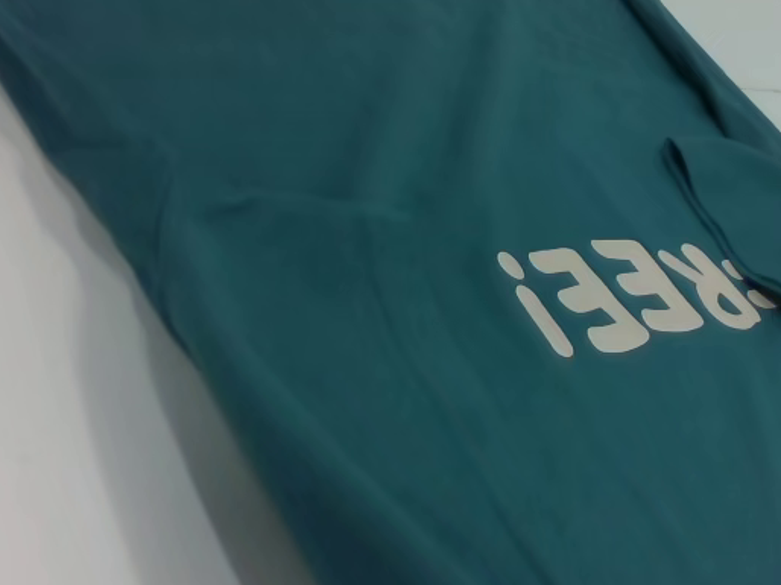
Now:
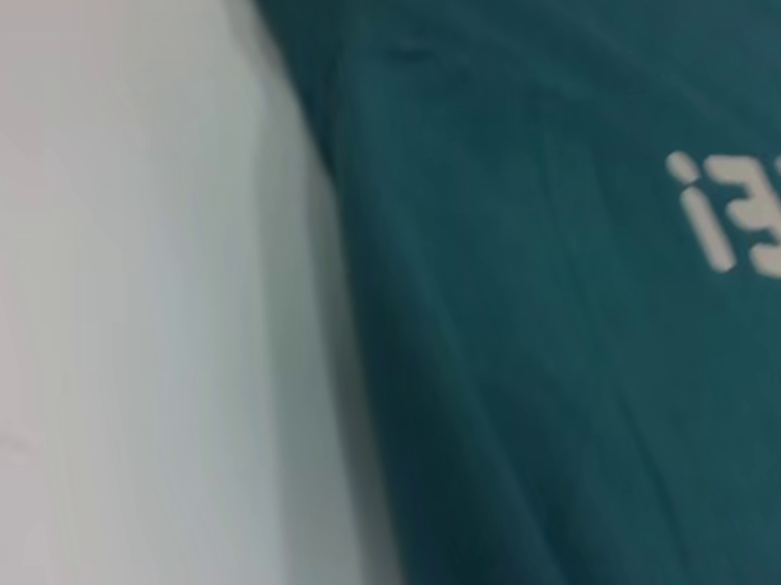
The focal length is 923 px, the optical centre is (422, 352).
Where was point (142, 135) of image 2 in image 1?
[14, 369]
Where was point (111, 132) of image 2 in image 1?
out of view
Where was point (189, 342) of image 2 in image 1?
out of view
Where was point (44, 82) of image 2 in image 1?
out of view
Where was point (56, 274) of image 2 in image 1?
out of view
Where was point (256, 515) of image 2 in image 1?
out of view
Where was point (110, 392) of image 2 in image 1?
out of view
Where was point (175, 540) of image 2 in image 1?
out of view
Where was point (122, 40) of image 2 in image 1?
out of view
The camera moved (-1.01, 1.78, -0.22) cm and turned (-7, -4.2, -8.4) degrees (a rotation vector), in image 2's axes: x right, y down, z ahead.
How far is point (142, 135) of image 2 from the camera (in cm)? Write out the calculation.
Same point in image 1: (14, 369)
Lens distortion: small
With the camera's turn undone = (14, 369) rotated by (7, 4.2, 8.4) degrees = (99, 203)
Shift in y = 203 − 135 = 68 px
Pixels from centre = 203 − 352 = -149 px
Depth = (focal length × move down − pixels from centre × move ahead) ÷ shift = (923 × 1.78 − (-149) × (-0.22)) ÷ 68 = (1642.94 − 32.78) ÷ 68 = 1610.16 ÷ 68 = 23.7 cm
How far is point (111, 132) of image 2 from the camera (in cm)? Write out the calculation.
Same point in image 1: out of view, so can't triangulate
Estimated depth ≈ 23.6 cm
